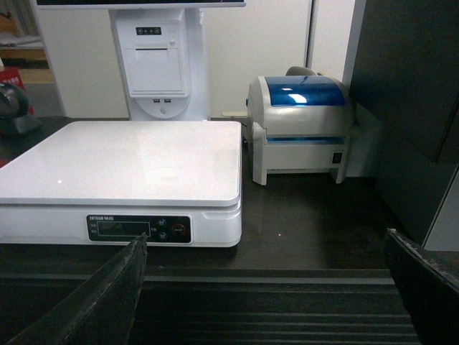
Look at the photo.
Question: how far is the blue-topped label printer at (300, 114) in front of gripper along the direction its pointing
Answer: 39.3 centimetres

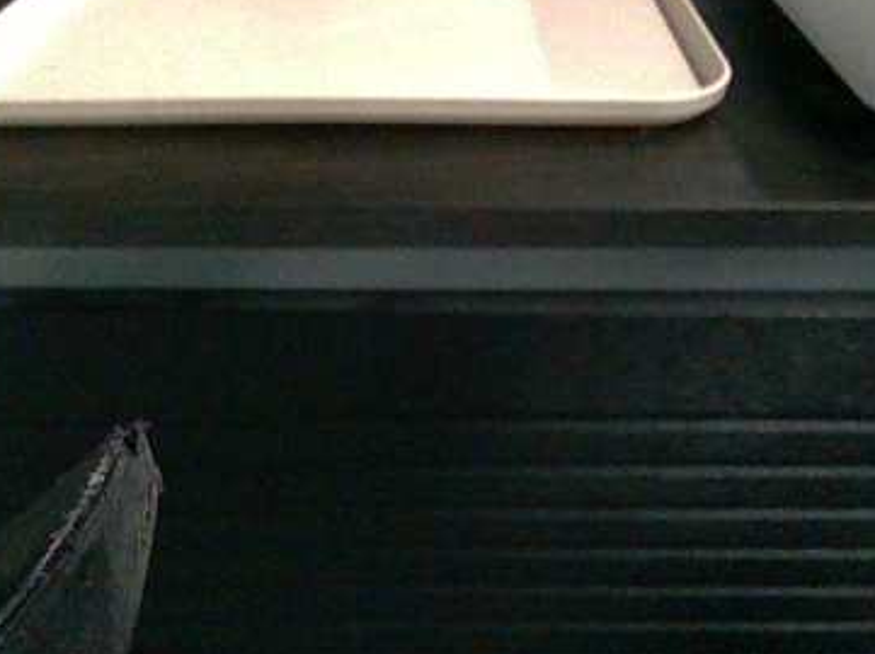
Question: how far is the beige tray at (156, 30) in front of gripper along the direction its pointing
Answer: 35.4 centimetres

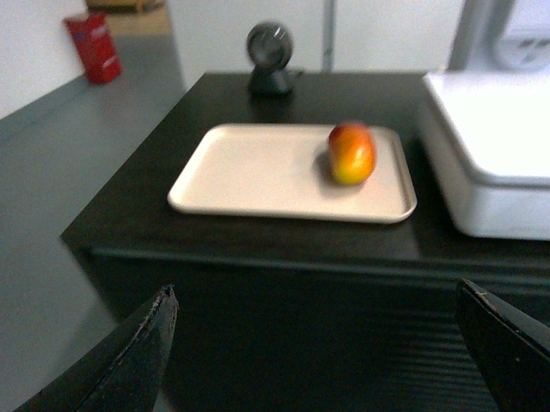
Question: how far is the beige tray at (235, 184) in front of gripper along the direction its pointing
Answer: 35.0 centimetres

